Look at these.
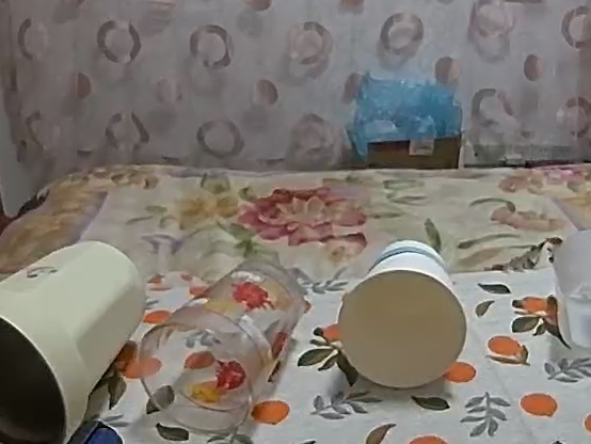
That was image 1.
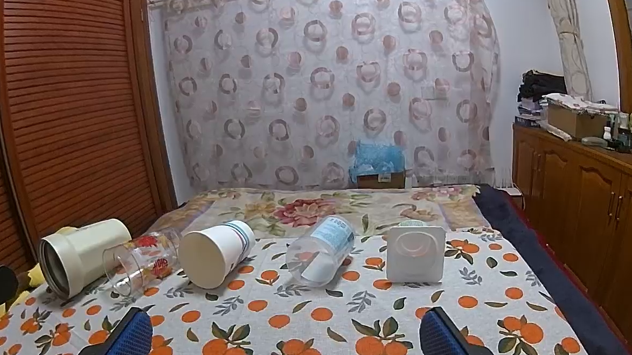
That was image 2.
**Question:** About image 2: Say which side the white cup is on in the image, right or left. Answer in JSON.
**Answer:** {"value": "left"}

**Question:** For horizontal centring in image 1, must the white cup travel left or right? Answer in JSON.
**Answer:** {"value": "left"}

